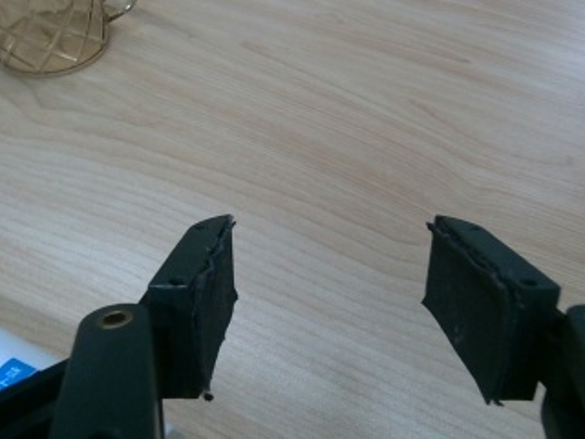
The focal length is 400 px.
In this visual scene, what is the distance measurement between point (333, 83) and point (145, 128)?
11.6cm

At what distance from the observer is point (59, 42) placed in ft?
0.75

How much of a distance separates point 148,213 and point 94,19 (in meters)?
0.13

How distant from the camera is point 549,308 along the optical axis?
67 millimetres

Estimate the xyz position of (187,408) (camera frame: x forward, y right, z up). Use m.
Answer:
(0.149, -0.039, -0.071)

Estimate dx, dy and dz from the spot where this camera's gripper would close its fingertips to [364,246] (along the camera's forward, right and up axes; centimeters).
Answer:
(7.6, 2.4, -0.6)

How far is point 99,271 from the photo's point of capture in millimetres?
176

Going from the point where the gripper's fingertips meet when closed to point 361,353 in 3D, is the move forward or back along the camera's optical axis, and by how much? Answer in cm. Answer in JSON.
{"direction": "forward", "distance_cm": 5.0}

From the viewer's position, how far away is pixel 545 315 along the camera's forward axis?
0.07 meters

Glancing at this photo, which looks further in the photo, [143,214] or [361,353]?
[143,214]

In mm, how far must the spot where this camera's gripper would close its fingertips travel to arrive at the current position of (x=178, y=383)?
55

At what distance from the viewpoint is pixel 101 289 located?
171 mm

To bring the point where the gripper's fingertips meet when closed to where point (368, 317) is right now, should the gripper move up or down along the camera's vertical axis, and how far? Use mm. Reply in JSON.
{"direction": "down", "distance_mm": 36}

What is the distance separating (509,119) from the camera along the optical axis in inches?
9.37

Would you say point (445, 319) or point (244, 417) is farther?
point (244, 417)

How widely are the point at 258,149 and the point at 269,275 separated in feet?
0.24

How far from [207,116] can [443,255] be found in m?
0.17

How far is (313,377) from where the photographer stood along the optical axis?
0.16 meters

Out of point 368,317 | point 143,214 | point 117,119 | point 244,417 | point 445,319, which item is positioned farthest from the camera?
point 117,119

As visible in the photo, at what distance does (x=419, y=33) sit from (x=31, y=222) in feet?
0.88

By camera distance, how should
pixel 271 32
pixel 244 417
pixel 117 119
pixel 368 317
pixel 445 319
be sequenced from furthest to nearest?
pixel 271 32 → pixel 117 119 → pixel 368 317 → pixel 244 417 → pixel 445 319

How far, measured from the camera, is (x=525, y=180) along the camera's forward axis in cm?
21.4

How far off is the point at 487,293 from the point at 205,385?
5.6 centimetres

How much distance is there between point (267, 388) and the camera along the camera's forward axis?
154 millimetres

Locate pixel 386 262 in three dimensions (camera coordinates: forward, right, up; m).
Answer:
(0.184, 0.044, -0.020)

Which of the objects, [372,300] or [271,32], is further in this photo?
[271,32]

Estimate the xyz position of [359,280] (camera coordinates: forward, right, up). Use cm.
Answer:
(17.9, 3.0, -2.8)
